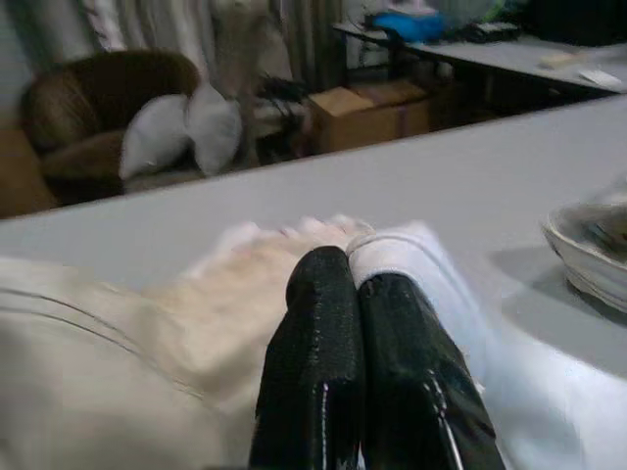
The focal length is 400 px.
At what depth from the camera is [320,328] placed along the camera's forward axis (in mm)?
64

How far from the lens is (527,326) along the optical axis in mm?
332

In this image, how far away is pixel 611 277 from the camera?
0.291 meters

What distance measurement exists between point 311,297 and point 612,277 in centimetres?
30.9

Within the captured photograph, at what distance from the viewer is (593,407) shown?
0.269 m

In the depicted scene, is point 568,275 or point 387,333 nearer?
point 387,333

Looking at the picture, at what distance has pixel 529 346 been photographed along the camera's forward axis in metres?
0.316

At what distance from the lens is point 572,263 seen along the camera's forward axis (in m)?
0.321

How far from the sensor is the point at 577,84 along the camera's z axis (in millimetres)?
857

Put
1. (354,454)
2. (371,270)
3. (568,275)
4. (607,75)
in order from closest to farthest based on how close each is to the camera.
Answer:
(354,454) < (371,270) < (568,275) < (607,75)

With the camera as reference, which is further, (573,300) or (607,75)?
(607,75)

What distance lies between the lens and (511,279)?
14.88 inches

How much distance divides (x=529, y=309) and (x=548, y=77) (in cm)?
78.4

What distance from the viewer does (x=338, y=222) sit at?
0.445 meters

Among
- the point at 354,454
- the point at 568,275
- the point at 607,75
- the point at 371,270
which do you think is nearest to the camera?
the point at 354,454

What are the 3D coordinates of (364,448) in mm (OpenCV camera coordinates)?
(8, 34, 64)

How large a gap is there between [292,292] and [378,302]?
0.019m

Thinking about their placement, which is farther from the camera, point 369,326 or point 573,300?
point 573,300

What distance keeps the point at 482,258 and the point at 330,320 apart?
38.1 centimetres

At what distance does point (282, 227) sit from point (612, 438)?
355 millimetres

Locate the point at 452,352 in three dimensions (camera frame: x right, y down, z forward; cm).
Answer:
(2.2, 1.8, 6.3)

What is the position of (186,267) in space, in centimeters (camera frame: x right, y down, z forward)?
(-14.4, 3.4, 44.8)
